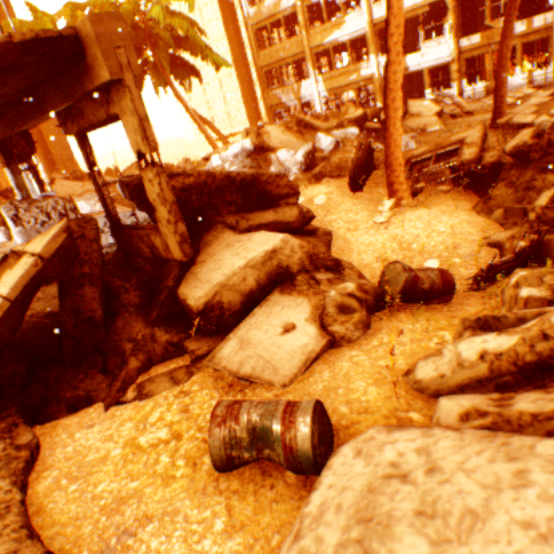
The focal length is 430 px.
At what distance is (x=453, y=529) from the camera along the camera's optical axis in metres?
1.90

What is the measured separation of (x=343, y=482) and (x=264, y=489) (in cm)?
91

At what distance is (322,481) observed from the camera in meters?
2.54

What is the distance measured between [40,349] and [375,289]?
492 centimetres

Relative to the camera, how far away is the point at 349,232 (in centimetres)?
905

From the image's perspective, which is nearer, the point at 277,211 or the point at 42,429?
the point at 42,429

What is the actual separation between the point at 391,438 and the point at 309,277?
3.35 meters

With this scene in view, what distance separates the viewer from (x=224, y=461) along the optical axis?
3.12m

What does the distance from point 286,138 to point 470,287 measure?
40.9ft

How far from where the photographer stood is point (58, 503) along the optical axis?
3442 millimetres

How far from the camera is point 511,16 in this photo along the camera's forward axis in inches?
586

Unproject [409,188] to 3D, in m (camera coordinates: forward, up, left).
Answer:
(10.99, 2.18, -3.25)

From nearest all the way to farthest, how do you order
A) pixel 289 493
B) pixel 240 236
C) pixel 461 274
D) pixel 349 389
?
pixel 289 493 < pixel 349 389 < pixel 240 236 < pixel 461 274

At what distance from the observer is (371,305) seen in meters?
5.80

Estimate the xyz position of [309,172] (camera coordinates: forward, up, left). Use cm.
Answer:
(1527, 364, -107)

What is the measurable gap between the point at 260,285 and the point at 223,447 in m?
2.81

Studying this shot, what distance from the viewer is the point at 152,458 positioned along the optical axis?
3.68m

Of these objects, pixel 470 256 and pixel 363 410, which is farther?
pixel 470 256

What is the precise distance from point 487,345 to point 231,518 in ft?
7.84

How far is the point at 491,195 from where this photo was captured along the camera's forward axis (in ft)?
30.4

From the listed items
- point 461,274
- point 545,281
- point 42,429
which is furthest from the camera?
point 461,274

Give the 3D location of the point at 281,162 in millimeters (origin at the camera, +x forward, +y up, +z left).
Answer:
(15916, 4208, -93)

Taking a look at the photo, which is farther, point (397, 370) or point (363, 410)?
point (397, 370)
